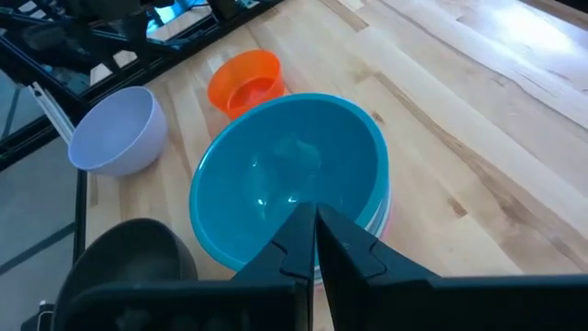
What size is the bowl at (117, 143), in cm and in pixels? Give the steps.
Real size ~ 14.3 cm
Edges: (72, 164), (162, 110)
Apparent size = sqrt((162 - 72)**2 + (164 - 110)**2) = 105 px
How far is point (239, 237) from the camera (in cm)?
24.7
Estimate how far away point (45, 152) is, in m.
0.603
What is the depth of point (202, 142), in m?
0.464
